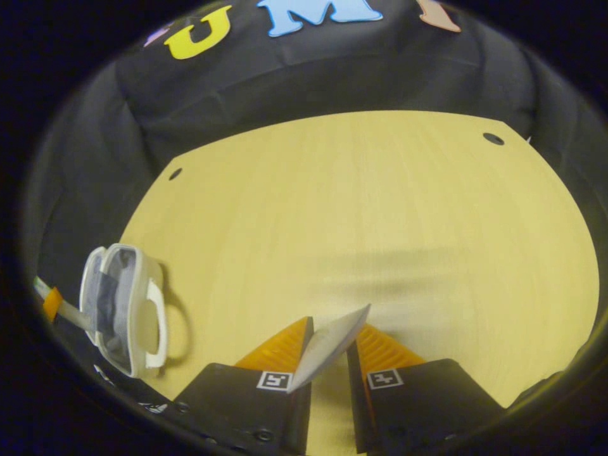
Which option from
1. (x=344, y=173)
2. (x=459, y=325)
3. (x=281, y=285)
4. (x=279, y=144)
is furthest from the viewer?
(x=279, y=144)

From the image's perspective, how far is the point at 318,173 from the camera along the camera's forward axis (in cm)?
30.8

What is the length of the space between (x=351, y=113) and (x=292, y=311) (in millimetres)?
490

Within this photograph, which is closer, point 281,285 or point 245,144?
point 281,285

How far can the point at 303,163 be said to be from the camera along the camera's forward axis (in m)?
0.333

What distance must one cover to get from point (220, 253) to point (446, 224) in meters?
0.299

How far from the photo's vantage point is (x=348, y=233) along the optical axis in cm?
22.9

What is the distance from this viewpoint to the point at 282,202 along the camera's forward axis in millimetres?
290

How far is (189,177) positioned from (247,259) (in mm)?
366

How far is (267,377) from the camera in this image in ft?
0.203

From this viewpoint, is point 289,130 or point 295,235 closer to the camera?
point 295,235

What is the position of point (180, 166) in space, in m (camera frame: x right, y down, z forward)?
(-0.396, -0.219, 0.534)

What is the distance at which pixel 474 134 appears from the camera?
0.270 meters

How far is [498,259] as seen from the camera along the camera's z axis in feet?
0.478

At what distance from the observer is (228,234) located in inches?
11.29

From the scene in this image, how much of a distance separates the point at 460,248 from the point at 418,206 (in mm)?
80

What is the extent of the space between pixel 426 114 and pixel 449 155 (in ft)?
0.648

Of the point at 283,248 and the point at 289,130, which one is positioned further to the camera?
the point at 289,130

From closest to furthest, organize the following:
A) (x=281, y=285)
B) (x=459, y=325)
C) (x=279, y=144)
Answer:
(x=459, y=325) < (x=281, y=285) < (x=279, y=144)

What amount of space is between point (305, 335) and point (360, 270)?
11.1cm

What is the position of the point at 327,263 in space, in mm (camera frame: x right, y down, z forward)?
(25, 44, 215)

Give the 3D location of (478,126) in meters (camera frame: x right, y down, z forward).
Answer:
(0.393, -0.277, 0.281)

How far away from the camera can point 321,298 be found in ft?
0.638
